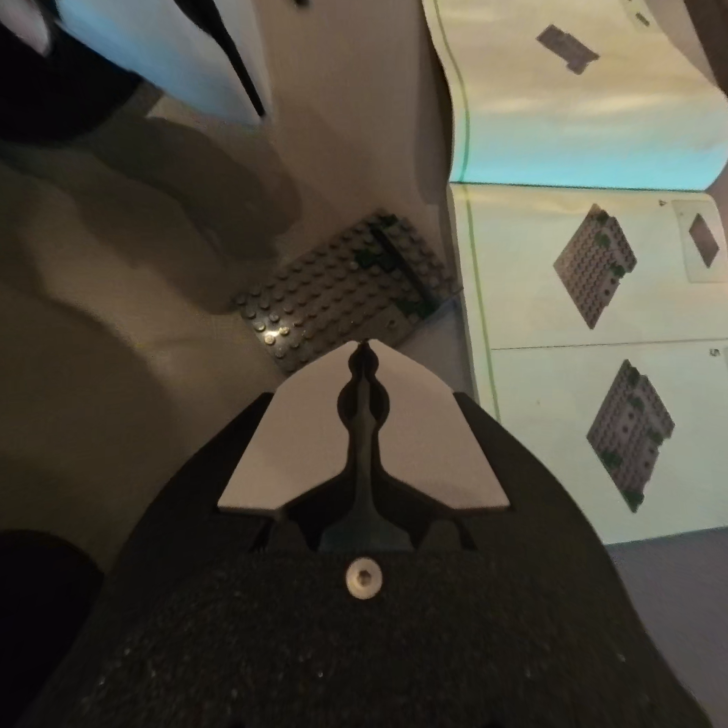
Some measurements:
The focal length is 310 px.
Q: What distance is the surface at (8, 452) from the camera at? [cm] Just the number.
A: 12.6
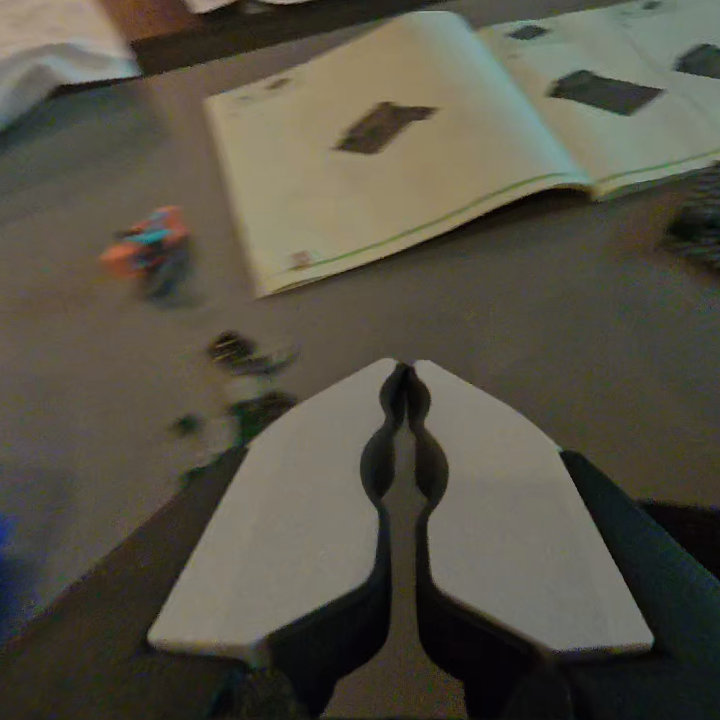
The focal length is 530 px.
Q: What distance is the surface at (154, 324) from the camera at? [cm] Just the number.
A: 27.4
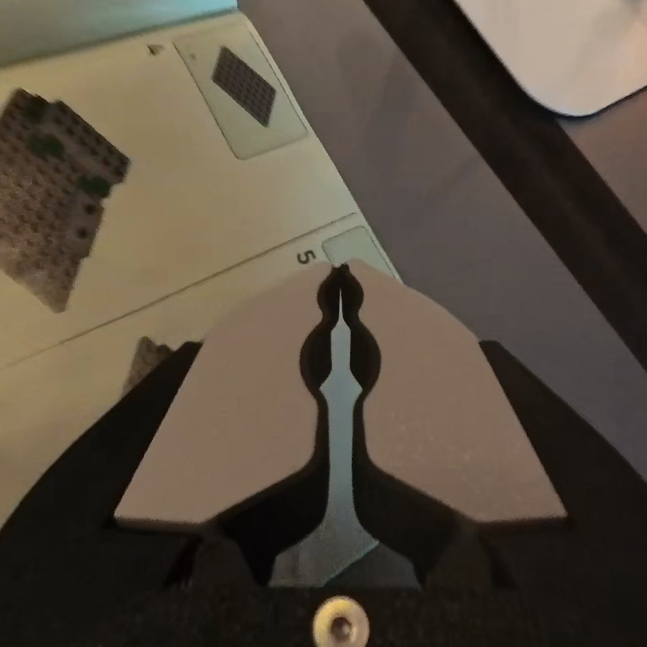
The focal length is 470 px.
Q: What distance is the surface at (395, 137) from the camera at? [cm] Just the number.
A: 18.9
